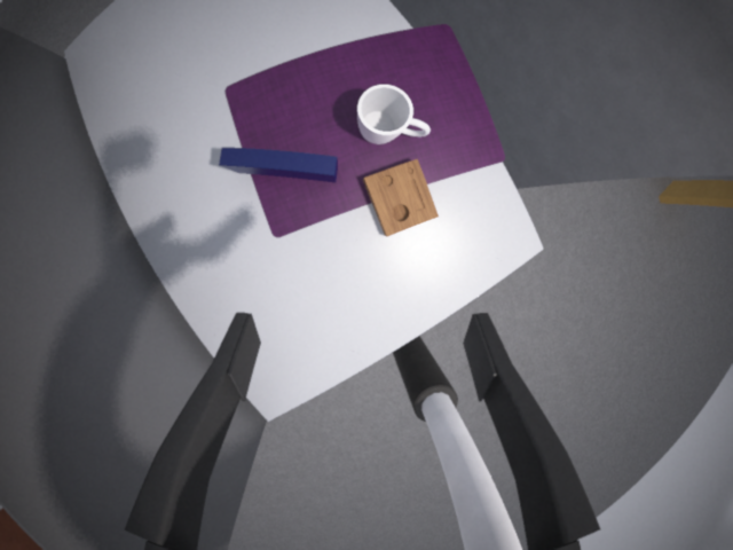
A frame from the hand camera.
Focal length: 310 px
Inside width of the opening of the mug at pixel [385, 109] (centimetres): 7 centimeters
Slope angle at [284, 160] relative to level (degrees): 0°
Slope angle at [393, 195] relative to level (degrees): 0°
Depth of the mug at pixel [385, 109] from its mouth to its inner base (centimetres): 9 centimeters
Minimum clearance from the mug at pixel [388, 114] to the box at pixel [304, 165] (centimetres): 6 centimeters
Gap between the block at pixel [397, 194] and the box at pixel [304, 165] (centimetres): 4 centimeters
